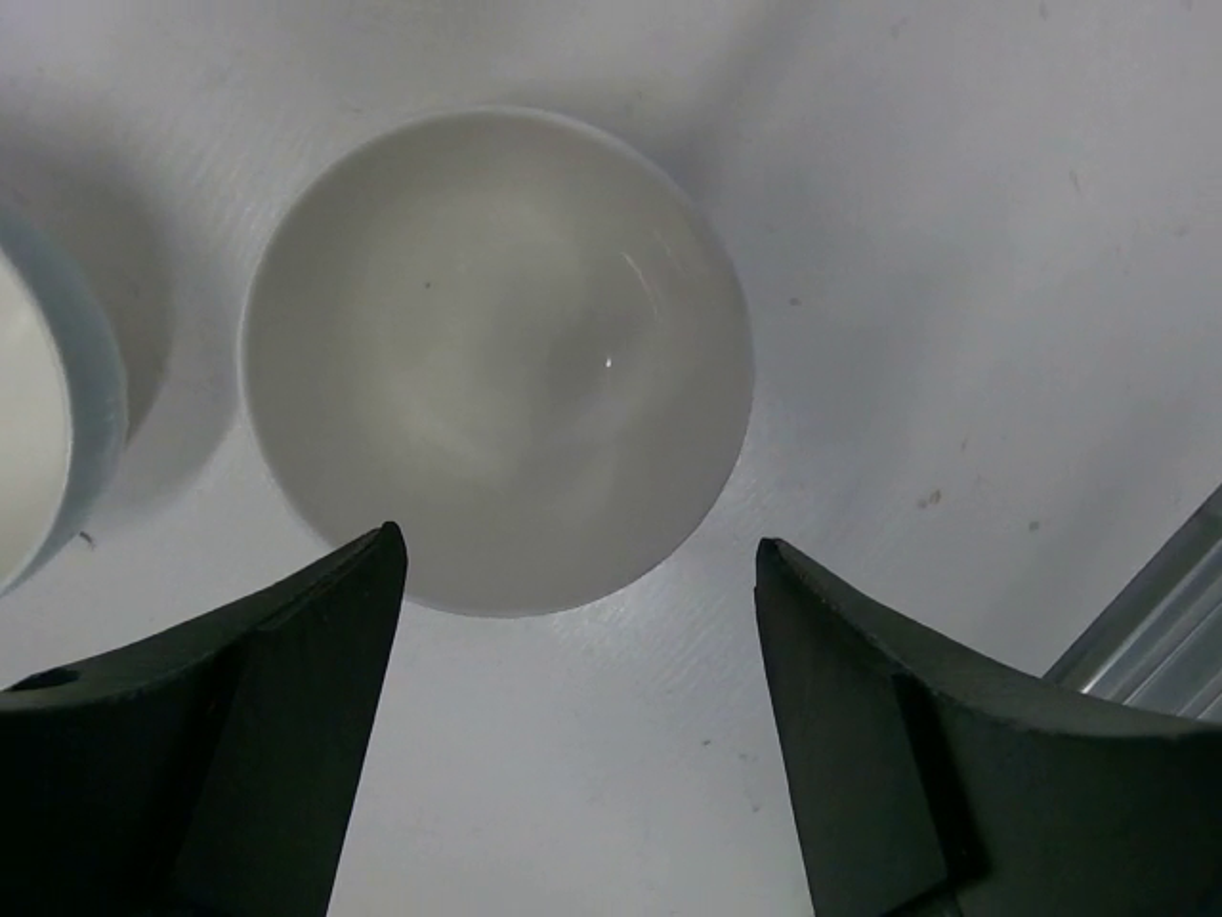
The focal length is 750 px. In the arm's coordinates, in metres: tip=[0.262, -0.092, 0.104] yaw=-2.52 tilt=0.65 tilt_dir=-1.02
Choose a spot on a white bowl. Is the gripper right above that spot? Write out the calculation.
White bowl: pixel (499, 348)
Where the gripper would land: (578, 450)
Gap right in the picture ~ -0.025 m
Gap up in the picture ~ 0.032 m
Picture right, in the arm's axes = (cos(yaw), sin(yaw)) = (cos(-2.52), sin(-2.52)) = (-0.813, -0.582)
Picture up, in the arm's axes = (-sin(yaw), cos(yaw)) = (0.582, -0.813)
Move = gap right * picture right + gap up * picture up = -0.025 * (-0.813, -0.582) + 0.032 * (0.582, -0.813) = (0.039, -0.011) m
New position = tip + move = (0.262, -0.092) + (0.039, -0.011) = (0.301, -0.103) m
Length of the move = sqrt(0.039**2 + (-0.011)**2) = 0.041 m
Lined up (within 0.02 m)? 0.041 >= 0.02, so no
